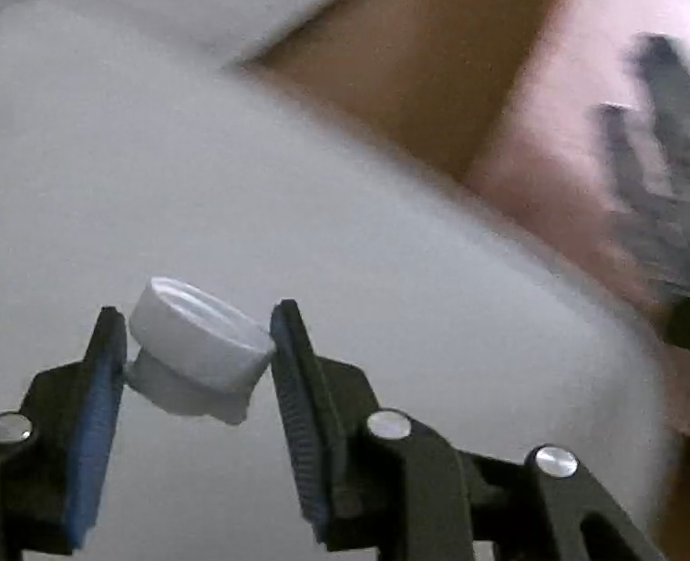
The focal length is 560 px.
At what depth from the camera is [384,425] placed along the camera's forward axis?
0.084 m

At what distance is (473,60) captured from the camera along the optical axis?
4.898ft

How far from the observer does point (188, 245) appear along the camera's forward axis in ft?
0.644

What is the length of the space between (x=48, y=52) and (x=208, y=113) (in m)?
0.087

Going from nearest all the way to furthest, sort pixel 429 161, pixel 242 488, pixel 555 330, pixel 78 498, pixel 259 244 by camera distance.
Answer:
1. pixel 78 498
2. pixel 242 488
3. pixel 259 244
4. pixel 555 330
5. pixel 429 161

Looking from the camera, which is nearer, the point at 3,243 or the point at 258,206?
the point at 3,243

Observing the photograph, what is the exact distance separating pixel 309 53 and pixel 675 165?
4.011ft

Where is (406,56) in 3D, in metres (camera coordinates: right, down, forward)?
(0.182, -0.578, 1.398)

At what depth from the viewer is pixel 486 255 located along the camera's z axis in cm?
23.9

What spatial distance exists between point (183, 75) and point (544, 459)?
0.741ft

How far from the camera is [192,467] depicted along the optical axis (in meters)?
0.160

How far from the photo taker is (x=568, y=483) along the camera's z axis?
0.248ft

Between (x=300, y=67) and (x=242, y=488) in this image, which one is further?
(x=300, y=67)

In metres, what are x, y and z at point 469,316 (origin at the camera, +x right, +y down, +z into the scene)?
(0.050, 0.015, 0.221)

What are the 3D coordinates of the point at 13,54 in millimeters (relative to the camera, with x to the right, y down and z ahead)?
(-154, -106, 215)

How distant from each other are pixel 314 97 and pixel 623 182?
1083mm

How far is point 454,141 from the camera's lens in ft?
4.154

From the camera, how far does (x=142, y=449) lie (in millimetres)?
157

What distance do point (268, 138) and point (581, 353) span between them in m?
0.168

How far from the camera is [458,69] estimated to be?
1.440 m

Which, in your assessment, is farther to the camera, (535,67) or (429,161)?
(429,161)

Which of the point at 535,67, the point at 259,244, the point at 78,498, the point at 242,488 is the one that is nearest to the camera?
the point at 78,498

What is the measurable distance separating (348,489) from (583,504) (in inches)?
1.36
